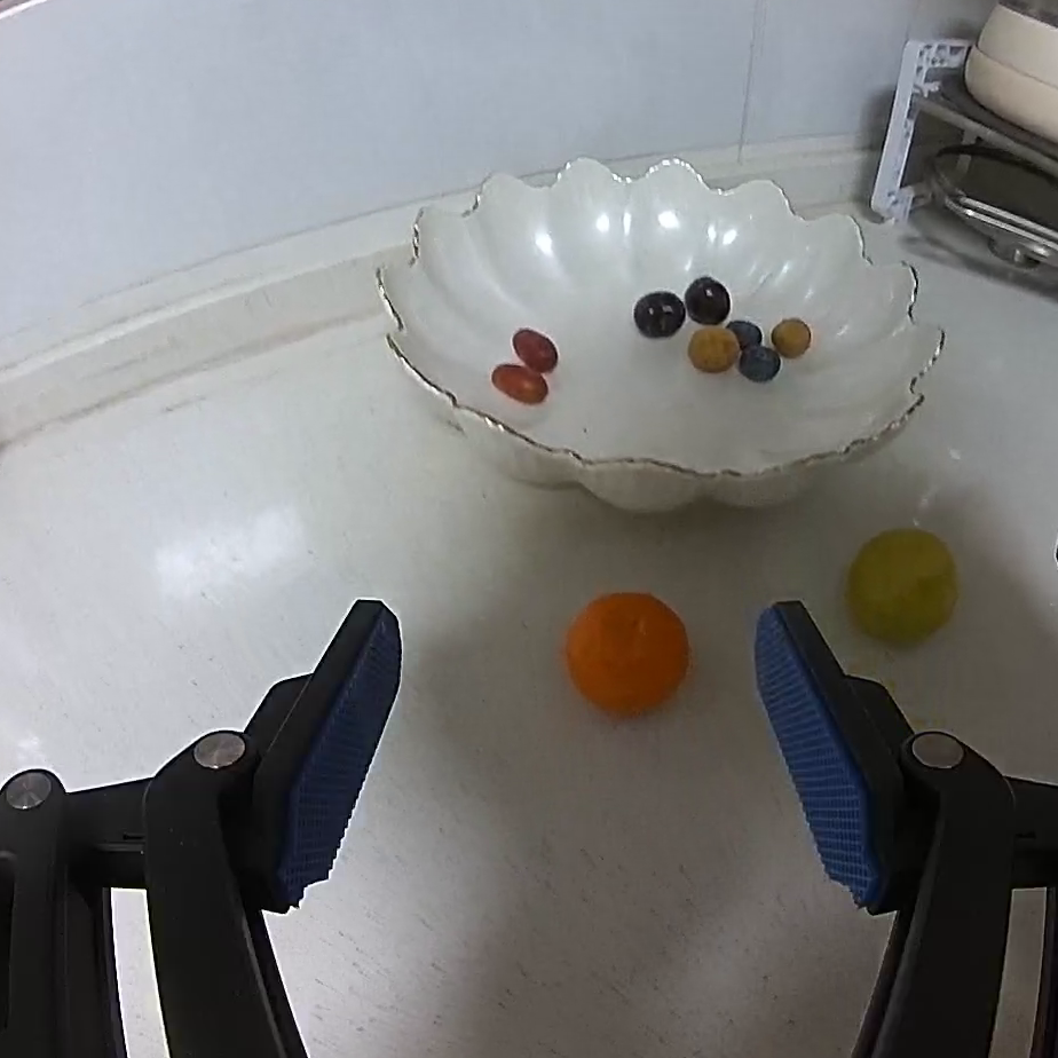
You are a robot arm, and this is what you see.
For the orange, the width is 4.4 cm.
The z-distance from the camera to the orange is 23.6 cm.
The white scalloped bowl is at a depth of 35.6 cm.
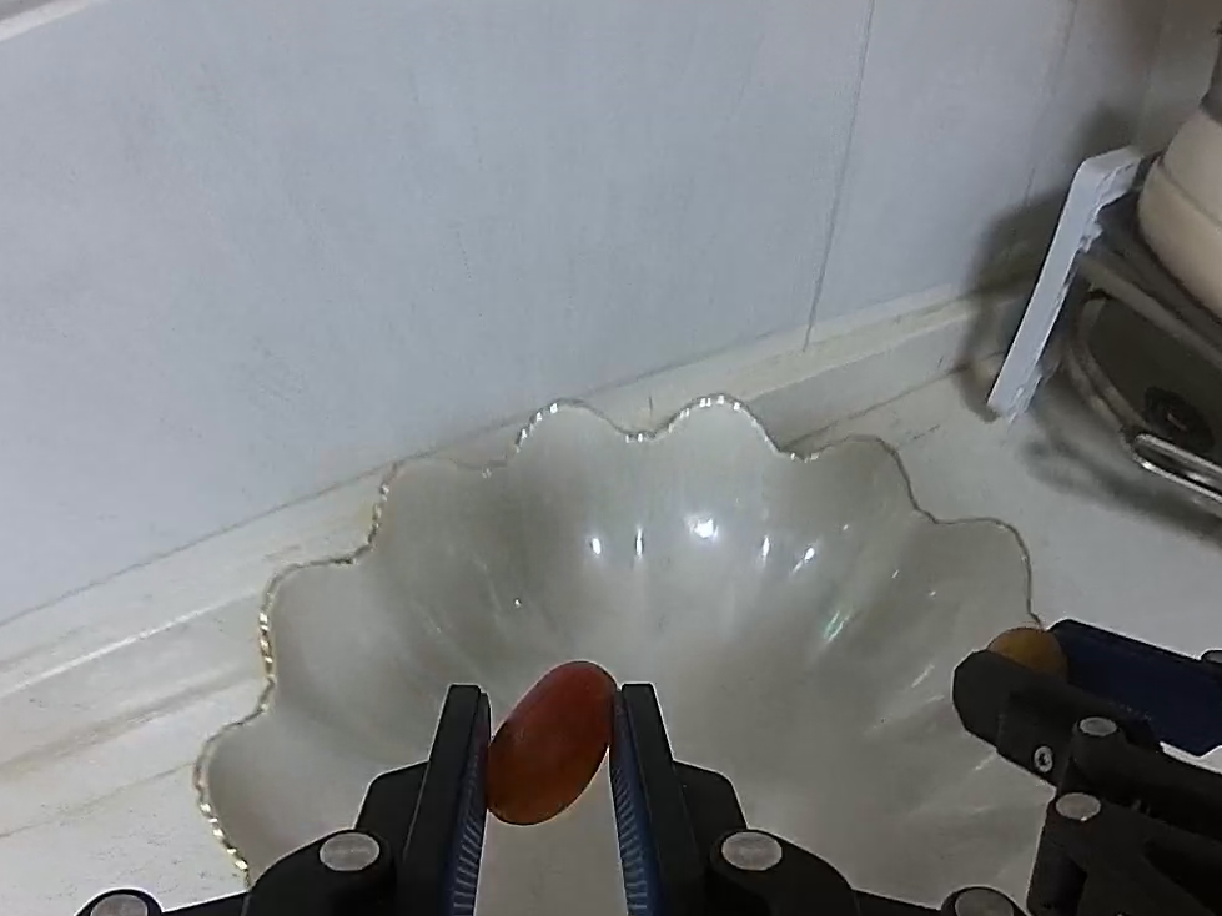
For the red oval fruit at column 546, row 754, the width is 1.5 cm.
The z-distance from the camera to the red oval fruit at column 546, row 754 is 10.4 cm.
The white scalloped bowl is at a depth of 28.6 cm.
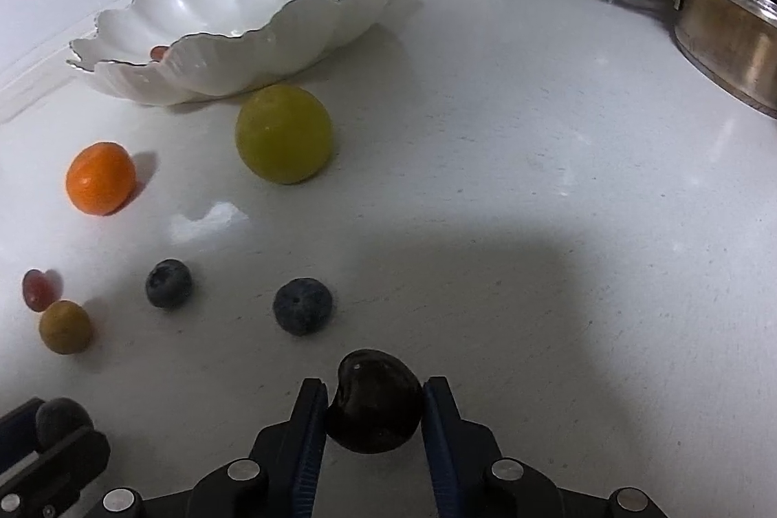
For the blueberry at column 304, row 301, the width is 2.3 cm.
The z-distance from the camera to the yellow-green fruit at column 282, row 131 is 18.0 cm.
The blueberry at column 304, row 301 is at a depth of 15.4 cm.
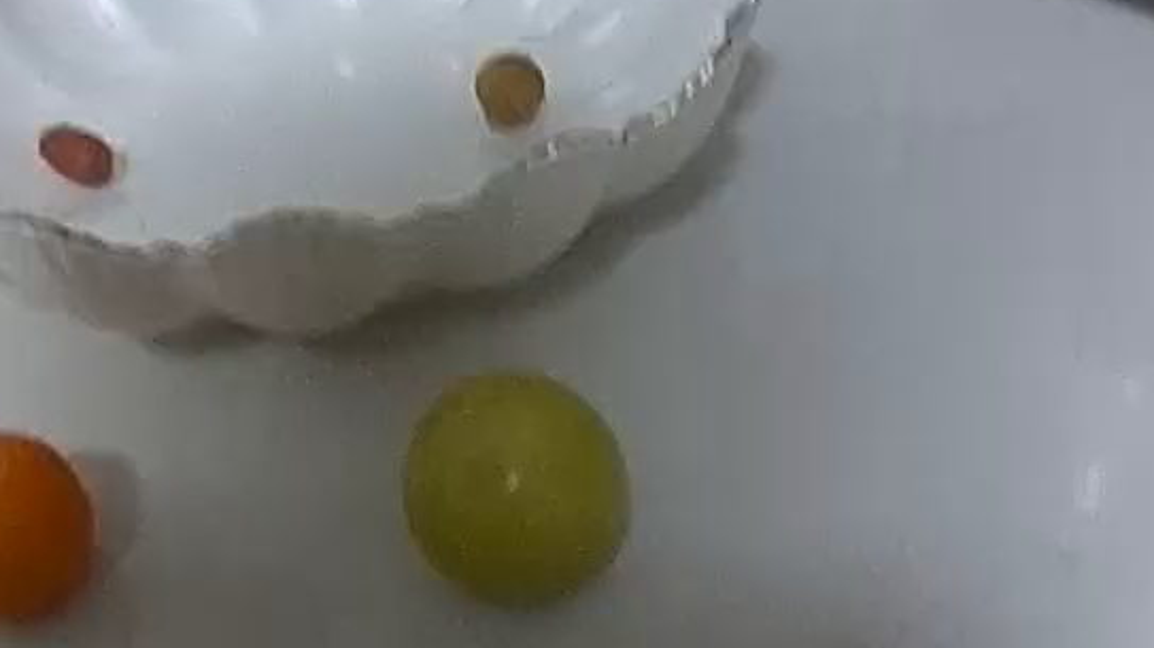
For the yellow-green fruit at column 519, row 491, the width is 4.6 cm.
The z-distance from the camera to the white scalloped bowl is 47.1 cm.
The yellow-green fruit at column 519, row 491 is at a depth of 26.4 cm.
